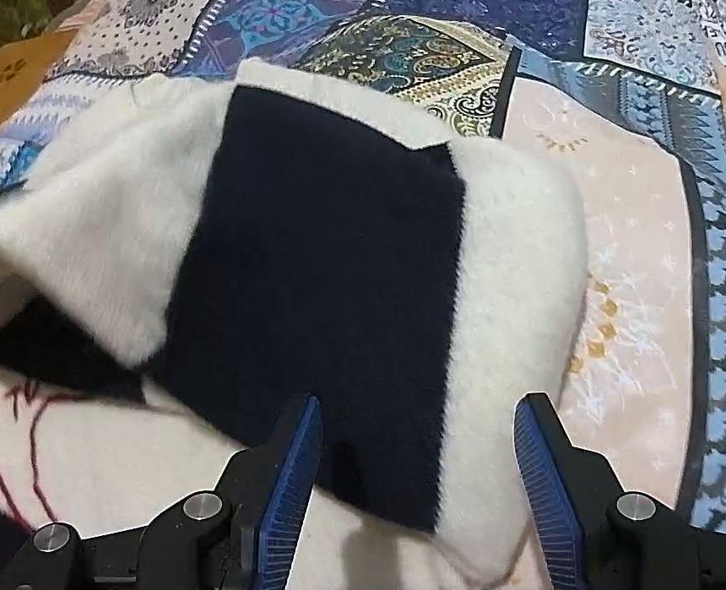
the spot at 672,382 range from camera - 15.9 centimetres
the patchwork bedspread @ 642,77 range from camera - 34.8 centimetres
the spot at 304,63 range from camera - 33.1 centimetres
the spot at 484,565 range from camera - 13.7 centimetres
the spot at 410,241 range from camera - 16.7 centimetres
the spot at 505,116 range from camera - 24.7 centimetres
